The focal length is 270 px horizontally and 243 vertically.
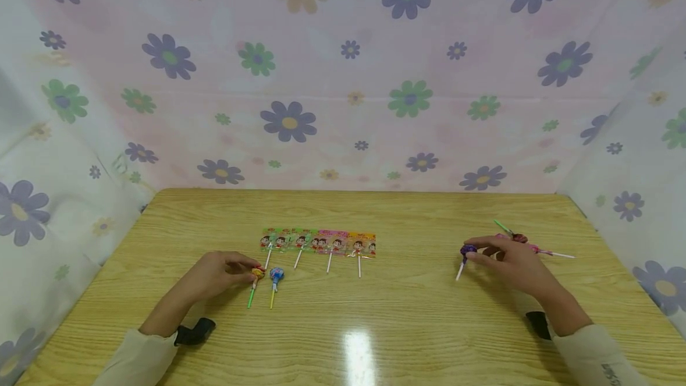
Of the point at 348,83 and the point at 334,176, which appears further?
the point at 334,176

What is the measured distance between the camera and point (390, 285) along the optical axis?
49.1 centimetres

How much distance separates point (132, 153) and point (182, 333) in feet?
1.387

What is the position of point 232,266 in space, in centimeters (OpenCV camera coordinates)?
(-20.9, 15.5, 51.3)

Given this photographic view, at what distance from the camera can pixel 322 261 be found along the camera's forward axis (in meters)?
0.523

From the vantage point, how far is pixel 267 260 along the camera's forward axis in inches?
20.50

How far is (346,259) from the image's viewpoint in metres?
0.526

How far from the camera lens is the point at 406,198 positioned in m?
0.648

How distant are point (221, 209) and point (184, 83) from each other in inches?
11.88

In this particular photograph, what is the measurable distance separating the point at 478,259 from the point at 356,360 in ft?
0.876

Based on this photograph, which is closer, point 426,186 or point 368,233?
point 368,233

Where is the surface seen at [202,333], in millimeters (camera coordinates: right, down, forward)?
(-217, 240, 415)

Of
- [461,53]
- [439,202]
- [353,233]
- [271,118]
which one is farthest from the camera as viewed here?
[439,202]

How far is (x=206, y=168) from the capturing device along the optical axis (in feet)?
1.987

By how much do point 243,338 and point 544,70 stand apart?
65.6 centimetres

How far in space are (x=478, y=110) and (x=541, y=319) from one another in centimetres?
39.7

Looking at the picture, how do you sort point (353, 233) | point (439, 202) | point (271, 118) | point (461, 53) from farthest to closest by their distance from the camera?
point (439, 202) → point (353, 233) → point (271, 118) → point (461, 53)

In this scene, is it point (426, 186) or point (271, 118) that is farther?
point (426, 186)

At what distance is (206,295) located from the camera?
0.398 metres

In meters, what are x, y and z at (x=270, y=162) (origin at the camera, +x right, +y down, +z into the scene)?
(-0.154, -0.071, 0.585)

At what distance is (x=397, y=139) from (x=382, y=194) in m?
0.179

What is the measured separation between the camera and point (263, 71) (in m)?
0.419

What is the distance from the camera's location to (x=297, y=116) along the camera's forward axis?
481 millimetres
